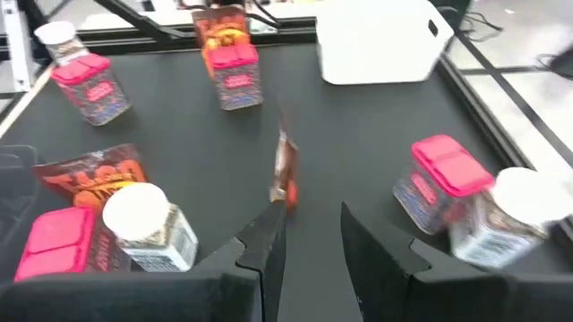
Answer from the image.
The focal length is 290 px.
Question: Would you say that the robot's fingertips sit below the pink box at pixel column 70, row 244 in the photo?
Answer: No.

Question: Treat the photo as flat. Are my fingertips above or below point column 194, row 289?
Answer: Above.

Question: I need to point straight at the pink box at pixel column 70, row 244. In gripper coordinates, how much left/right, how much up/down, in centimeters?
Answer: Left by 18.5 centimeters / down by 8.8 centimeters.

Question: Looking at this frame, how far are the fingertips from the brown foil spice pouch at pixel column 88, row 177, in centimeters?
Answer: About 22.5 centimeters.

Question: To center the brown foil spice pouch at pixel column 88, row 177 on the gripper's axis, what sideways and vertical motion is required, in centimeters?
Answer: Left by 18.0 centimeters / down by 4.3 centimeters.

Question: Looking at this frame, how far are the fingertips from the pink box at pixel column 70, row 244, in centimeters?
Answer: About 22.6 centimeters.

